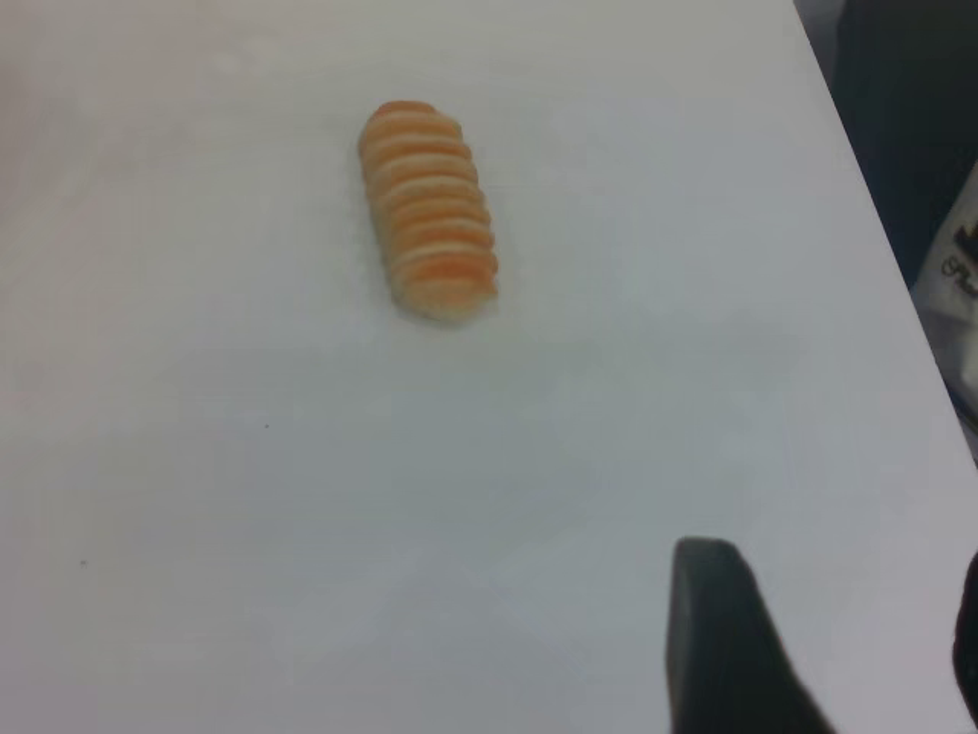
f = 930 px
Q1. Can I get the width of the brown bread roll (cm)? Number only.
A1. 6.3

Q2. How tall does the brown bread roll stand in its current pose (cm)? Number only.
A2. 4.1

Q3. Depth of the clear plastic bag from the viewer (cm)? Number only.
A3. 65.3

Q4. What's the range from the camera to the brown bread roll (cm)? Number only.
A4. 49.4

